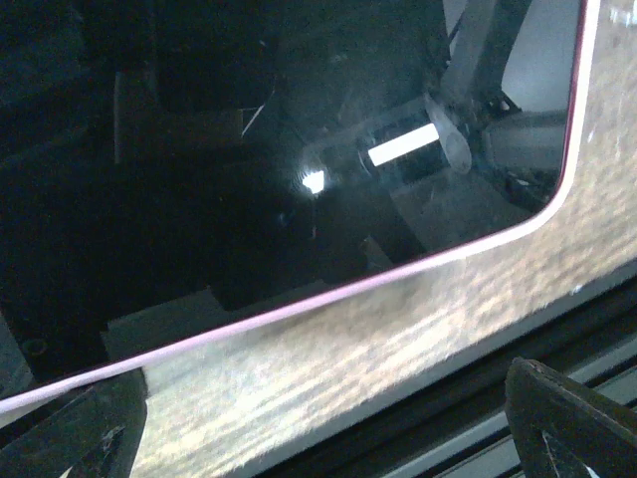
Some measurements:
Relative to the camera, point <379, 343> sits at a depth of 11.6 centimeters.
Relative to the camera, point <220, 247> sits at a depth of 8.7 centimeters.
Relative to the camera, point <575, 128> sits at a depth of 9.8 centimeters.
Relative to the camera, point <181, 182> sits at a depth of 8.0 centimeters.
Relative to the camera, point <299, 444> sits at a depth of 12.4 centimeters.
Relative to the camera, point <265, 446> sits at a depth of 12.0 centimeters.
